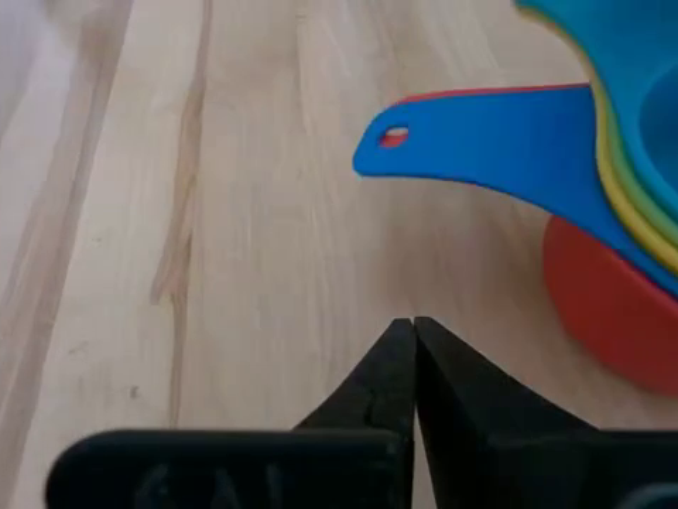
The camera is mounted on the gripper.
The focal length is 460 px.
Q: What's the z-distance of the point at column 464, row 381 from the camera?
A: 71 millimeters.
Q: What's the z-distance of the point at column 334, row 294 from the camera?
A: 158 millimeters.
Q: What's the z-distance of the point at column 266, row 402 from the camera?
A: 142 millimeters.
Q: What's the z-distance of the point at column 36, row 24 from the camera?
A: 273 millimeters.
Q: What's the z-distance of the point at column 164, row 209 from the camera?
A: 187 millimeters.
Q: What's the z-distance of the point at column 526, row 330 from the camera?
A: 143 millimeters.
